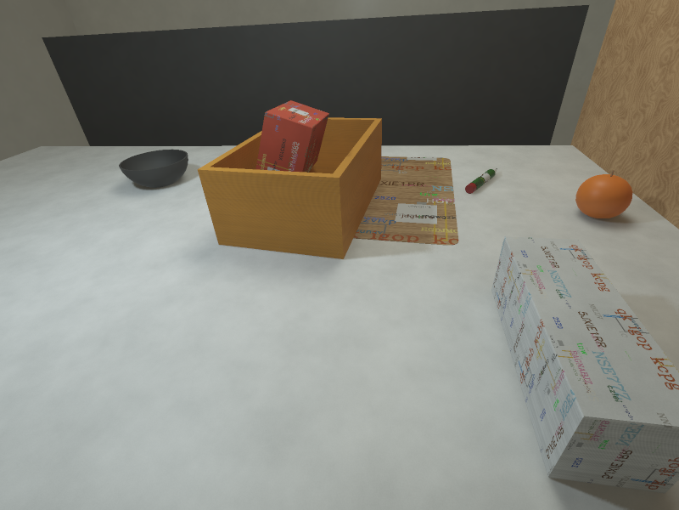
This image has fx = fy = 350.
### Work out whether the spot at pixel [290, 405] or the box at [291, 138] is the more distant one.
the box at [291, 138]

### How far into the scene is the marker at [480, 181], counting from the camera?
26.0 inches

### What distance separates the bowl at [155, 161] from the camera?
31.8 inches

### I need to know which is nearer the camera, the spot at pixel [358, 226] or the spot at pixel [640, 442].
the spot at pixel [640, 442]

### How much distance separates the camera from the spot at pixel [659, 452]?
8.5 inches

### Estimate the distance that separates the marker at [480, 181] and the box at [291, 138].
15.0 inches

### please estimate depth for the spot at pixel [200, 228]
23.3 inches

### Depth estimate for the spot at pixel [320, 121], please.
19.8 inches

